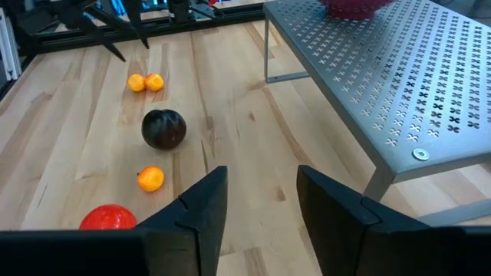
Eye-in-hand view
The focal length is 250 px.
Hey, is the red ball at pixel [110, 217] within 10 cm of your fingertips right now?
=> No
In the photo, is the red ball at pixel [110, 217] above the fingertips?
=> No.
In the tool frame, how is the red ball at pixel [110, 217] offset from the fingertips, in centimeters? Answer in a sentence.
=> Go 14.5 cm left, 10.6 cm down and 10.8 cm forward.
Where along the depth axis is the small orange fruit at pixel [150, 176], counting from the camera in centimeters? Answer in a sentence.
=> It's about 30.2 cm away.
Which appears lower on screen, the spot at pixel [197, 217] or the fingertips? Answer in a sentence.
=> In the image, the spot at pixel [197, 217] appears lower than the fingertips.
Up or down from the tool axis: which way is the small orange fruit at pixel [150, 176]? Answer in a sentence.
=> Move down.
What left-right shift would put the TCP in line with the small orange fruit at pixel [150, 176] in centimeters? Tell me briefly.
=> Roughly 12.4 cm left.
